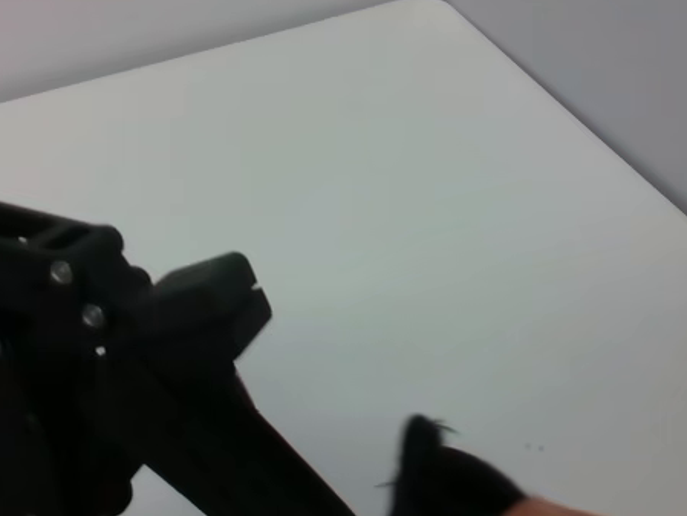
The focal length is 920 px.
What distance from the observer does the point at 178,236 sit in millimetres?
557

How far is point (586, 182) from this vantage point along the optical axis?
58.9cm

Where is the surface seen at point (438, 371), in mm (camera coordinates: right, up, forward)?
(50, -59, 482)

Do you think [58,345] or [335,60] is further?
[335,60]

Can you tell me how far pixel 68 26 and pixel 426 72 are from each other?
256 millimetres

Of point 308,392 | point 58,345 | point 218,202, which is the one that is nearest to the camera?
point 58,345

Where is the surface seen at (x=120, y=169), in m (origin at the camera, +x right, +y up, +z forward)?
(-0.144, 0.057, 0.603)

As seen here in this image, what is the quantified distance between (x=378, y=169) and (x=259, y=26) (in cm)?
20.0

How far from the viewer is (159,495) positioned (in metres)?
0.43

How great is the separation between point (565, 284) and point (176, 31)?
1.174 feet

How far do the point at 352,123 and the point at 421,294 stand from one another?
0.17m

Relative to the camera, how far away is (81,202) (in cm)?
58.0

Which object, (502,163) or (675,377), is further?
(502,163)

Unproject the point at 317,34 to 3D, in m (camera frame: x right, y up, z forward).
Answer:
(-0.020, 0.171, 0.717)

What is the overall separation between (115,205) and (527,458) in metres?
0.29

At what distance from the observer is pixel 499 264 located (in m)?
0.54

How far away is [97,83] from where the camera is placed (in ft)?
2.21

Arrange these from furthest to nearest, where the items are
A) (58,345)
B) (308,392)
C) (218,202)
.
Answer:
1. (218,202)
2. (308,392)
3. (58,345)

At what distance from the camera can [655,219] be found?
0.56 metres

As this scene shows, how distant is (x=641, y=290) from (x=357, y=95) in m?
0.25

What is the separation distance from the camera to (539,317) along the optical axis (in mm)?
508

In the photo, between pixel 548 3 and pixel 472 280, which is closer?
pixel 472 280

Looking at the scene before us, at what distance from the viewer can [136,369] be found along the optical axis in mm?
186
